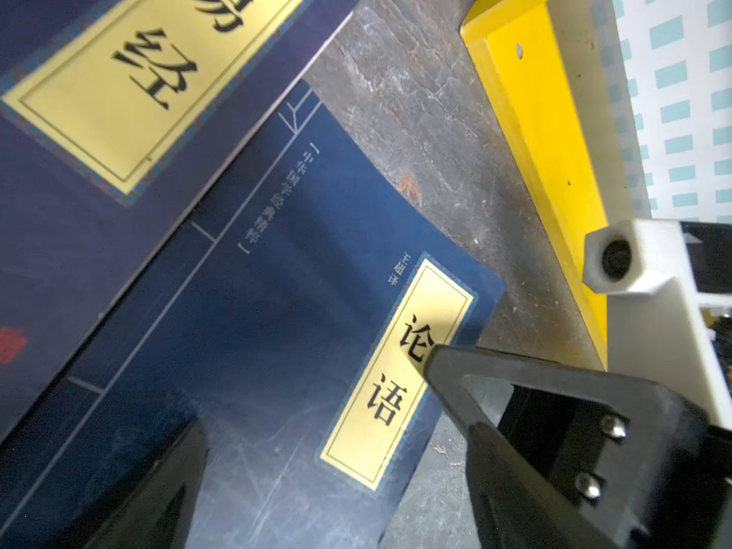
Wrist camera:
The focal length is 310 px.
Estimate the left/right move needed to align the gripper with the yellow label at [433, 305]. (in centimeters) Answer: 4.7 cm right
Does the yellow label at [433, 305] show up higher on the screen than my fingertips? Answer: yes
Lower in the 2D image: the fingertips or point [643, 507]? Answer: point [643, 507]
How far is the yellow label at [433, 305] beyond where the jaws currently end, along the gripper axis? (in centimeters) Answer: 5.2 cm
